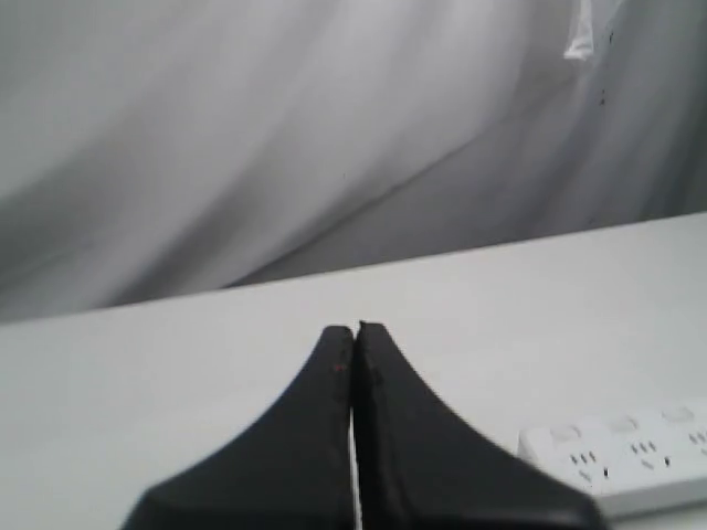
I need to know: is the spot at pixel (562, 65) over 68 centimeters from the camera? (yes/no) Yes.
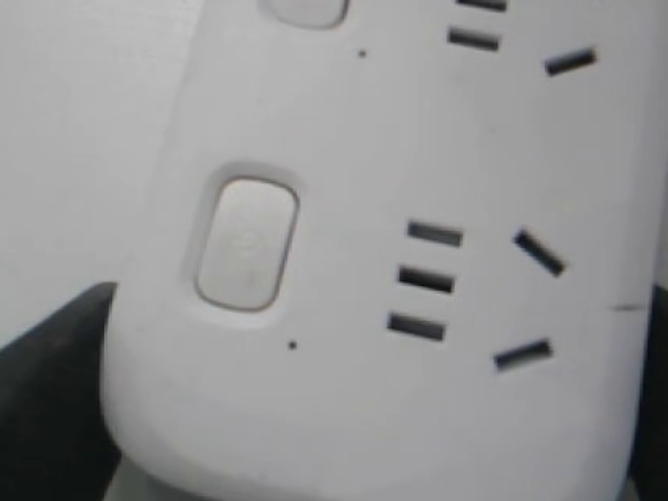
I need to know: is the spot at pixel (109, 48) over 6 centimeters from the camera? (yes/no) Yes.
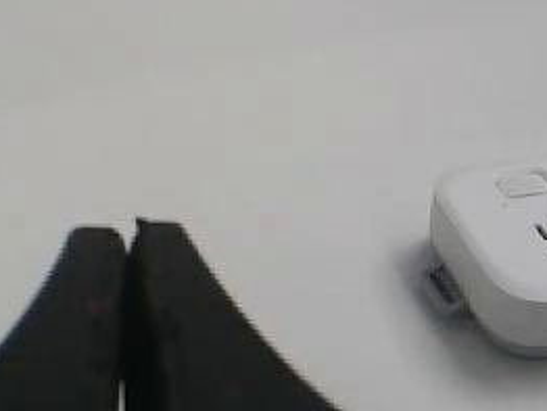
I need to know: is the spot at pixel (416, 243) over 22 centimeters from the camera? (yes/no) Yes.
